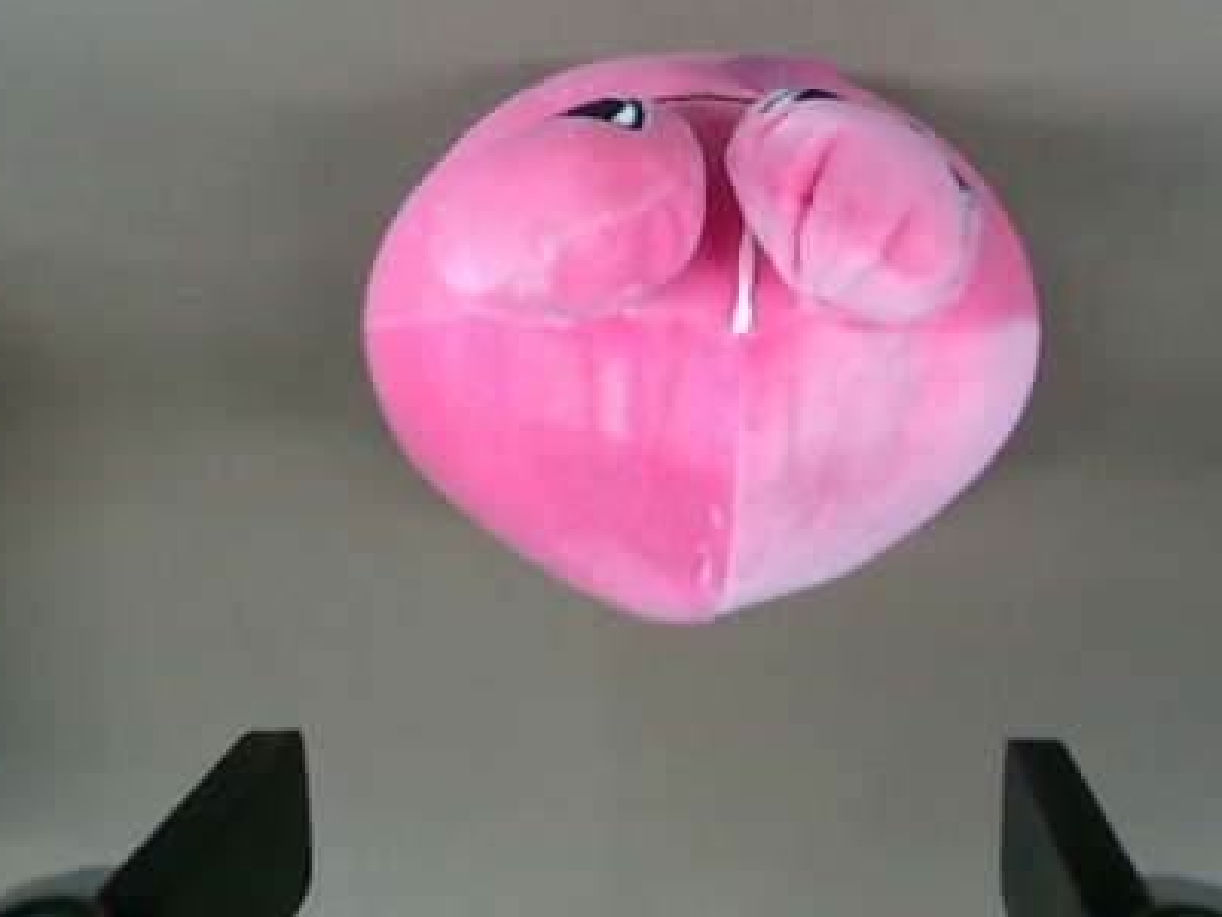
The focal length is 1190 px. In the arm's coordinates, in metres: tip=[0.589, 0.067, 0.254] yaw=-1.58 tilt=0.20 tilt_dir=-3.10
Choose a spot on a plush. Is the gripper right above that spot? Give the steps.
Plush: pixel (701, 316)
Spot straight below the gripper: (688, 443)
Offset right in the picture ≈ 0.004 m
Offset up in the picture ≈ 0.031 m
Picture right, in the arm's axes = (cos(yaw), sin(yaw)) = (cos(-1.58), sin(-1.58)) = (-0.009, -1.000)
Picture up, in the arm's axes = (-sin(yaw), cos(yaw)) = (1.000, -0.009)
Move = offset right · picture right + offset up · picture up = 0.004 · (-0.009, -1.000) + 0.031 · (1.000, -0.009) = (0.031, -0.004) m
New position = tip + move = (0.589, 0.067) + (0.031, -0.004) = (0.620, 0.063) m
Distance to move = √(0.031² + (-0.004)²) = 0.031 m
Lined up (within 0.02 m)? 0.031 ≥ 0.02, so no
